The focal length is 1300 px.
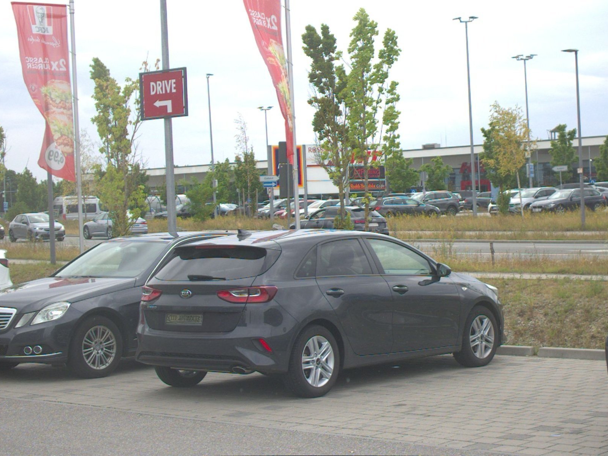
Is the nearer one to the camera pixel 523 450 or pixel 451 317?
pixel 523 450

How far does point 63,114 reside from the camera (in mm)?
28875

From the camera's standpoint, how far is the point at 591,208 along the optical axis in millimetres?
61014

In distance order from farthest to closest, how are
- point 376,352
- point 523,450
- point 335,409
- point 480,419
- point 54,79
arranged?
point 54,79
point 376,352
point 335,409
point 480,419
point 523,450

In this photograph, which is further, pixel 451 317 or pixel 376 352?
pixel 451 317

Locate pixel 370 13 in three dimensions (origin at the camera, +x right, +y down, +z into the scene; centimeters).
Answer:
(107, -341, 2084)

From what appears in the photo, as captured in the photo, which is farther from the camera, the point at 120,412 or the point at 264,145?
the point at 264,145

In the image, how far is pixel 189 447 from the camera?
908 centimetres

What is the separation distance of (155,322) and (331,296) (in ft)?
5.20

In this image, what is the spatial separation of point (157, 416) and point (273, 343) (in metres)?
1.12

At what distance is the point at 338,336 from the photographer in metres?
11.5

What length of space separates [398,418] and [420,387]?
186cm

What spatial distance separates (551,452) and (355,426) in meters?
1.79

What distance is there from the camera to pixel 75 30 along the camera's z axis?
96.3ft

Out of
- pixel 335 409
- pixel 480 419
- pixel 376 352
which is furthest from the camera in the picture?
pixel 376 352

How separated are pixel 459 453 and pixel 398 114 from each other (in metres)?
11.9

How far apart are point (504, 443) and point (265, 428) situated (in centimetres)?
196

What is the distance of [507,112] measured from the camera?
5588 cm

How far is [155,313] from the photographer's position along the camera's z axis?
460 inches

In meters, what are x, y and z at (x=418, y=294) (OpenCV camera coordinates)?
(1.08, 0.62, 12.31)

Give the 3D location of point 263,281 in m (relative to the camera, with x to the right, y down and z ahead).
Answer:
(-0.34, 0.45, 10.98)

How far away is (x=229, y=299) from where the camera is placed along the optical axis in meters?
10.9

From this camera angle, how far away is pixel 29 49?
93.5 feet
